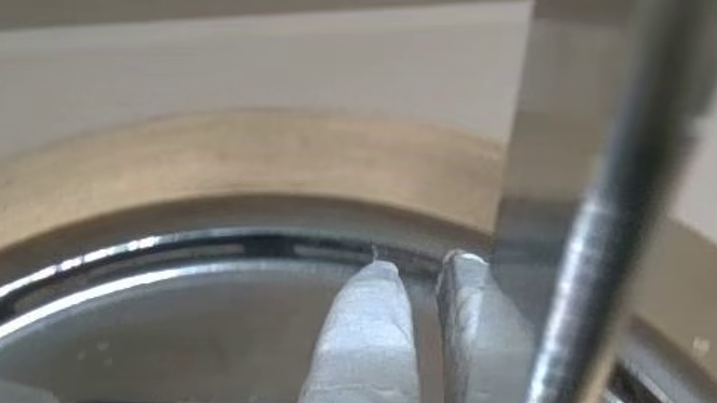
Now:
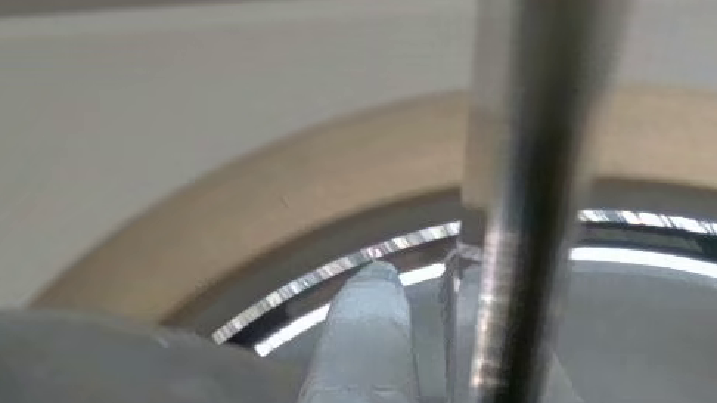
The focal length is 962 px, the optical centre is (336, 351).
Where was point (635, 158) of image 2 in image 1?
[310, 178]
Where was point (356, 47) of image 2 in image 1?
[71, 77]
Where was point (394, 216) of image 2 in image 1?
[82, 235]
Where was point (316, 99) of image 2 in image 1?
[27, 126]
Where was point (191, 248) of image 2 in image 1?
out of view
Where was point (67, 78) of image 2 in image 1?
out of view
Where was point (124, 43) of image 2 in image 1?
out of view
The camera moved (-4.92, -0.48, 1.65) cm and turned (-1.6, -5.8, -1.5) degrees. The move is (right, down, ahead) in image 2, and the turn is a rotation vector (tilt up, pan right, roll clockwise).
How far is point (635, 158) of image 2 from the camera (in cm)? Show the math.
In image 1: (310, 178)
Lens distortion: small
With the camera's turn undone = (310, 178) rotated by (1.6, 5.8, 1.5) degrees = (413, 150)
Parallax in x = 413 − 635 = -222 px
Pixels from centre = 413 − 336 = 77 px
Depth = (focal length × move right − pixels from centre × move ahead) / parallax = (962 × (-4.92) − 77 × 1.65) / (-222) = (-4733.04 − 127.05) / (-222) = -4860.09 / (-222) = 21.9 cm
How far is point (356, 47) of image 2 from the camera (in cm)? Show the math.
In image 1: (71, 77)
Lens distortion: small
With the camera's turn undone = (71, 77) rotated by (1.6, 5.8, 1.5) degrees = (179, 49)
Parallax in x = 179 − 356 = -177 px
Pixels from centre = 179 − 336 = -157 px
Depth = (focal length × move right − pixels from centre × move ahead) / parallax = (962 × (-4.92) − (-157) × 1.65) / (-177) = (-4733.04 − (-259.05)) / (-177) = -4473.99 / (-177) = 25.3 cm
